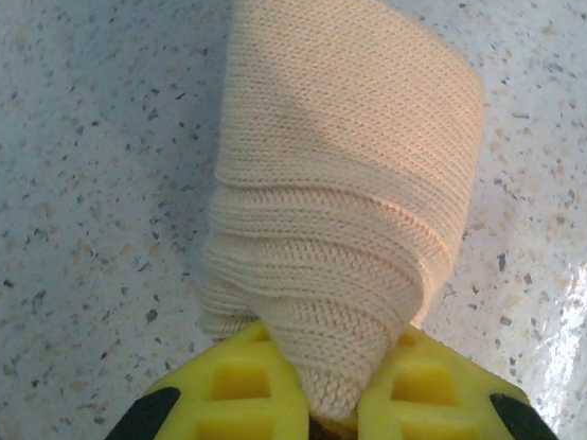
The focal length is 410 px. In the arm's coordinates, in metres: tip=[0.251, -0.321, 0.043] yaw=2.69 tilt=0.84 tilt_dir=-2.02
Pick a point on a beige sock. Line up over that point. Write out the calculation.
Beige sock: pixel (352, 120)
Spot straight below the gripper: (333, 348)
Gap right in the picture ~ 0.003 m
Gap up in the picture ~ 0.039 m
Picture right, in the arm's axes = (cos(yaw), sin(yaw)) = (cos(2.69), sin(2.69)) = (-0.900, 0.436)
Picture up, in the arm's axes = (-sin(yaw), cos(yaw)) = (-0.436, -0.900)
Move = gap right * picture right + gap up * picture up = 0.003 * (-0.900, 0.436) + 0.039 * (-0.436, -0.900) = (-0.020, -0.034) m
Target = tip + move = (0.251, -0.321) + (-0.020, -0.034) = (0.231, -0.355) m
Length of the move = sqrt((-0.020)**2 + (-0.034)**2) = 0.039 m
Lined up to begin with (within 0.02 m)? 0.039 >= 0.02, so no
